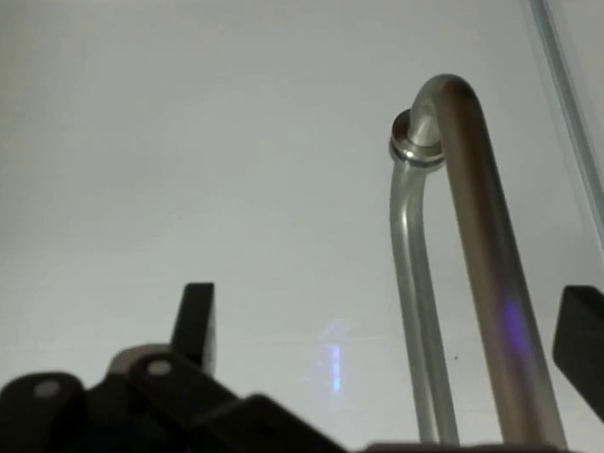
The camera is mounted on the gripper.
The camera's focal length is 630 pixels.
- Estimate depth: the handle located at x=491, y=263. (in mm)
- About 218 mm
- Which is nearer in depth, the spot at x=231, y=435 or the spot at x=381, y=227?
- The spot at x=231, y=435
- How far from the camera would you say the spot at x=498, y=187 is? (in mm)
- About 235 mm
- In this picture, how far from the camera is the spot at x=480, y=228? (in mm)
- About 225 mm
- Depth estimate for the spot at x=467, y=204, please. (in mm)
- About 232 mm
